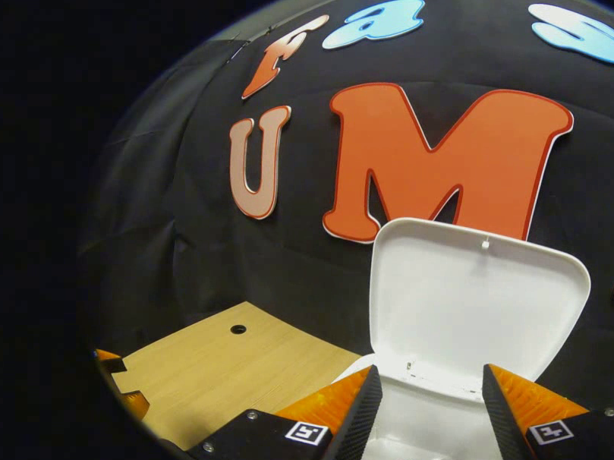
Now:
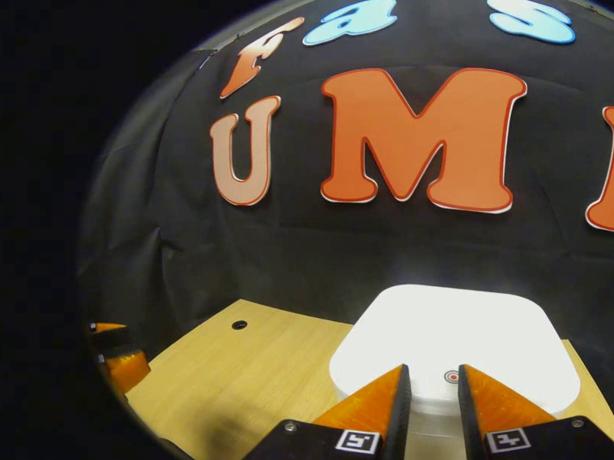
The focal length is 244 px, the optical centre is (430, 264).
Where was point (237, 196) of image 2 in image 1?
[248, 206]
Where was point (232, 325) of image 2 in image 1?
[231, 328]
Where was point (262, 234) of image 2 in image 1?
[269, 250]
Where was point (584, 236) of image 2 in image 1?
[608, 310]
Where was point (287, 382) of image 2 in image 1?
[269, 398]
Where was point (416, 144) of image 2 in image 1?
[427, 185]
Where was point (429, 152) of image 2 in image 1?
[442, 197]
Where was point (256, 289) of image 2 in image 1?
[261, 297]
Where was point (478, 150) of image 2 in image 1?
[501, 200]
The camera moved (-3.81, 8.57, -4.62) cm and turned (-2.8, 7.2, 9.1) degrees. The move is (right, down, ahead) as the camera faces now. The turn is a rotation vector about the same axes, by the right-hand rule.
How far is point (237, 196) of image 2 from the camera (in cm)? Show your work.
Same point in image 1: (248, 206)
Lens distortion: too large to triangulate
Depth by eye ≈ 42.2 cm
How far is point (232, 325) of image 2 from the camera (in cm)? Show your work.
Same point in image 1: (231, 328)
Lens distortion: too large to triangulate
Depth by eye ≈ 49.3 cm
